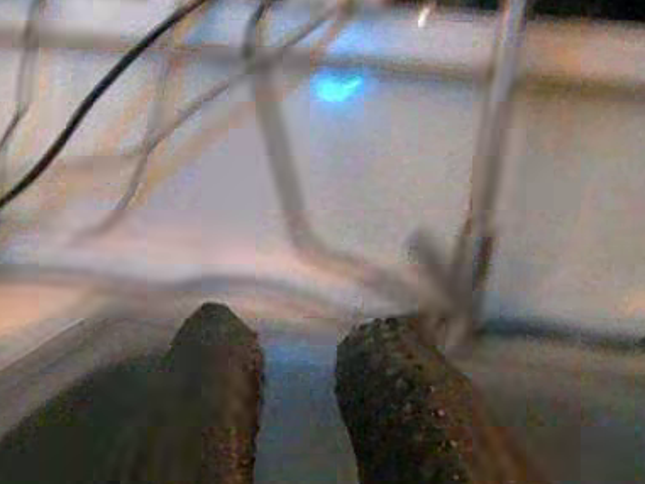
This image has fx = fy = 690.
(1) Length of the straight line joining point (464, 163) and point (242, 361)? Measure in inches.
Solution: 18.1 in.
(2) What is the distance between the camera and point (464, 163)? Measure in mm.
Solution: 523 mm.
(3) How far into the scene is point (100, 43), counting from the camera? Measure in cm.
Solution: 52.6 cm.
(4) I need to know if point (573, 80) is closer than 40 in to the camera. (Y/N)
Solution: Y.
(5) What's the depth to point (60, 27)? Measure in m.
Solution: 0.522 m.
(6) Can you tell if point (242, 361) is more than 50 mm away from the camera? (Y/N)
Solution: Y.
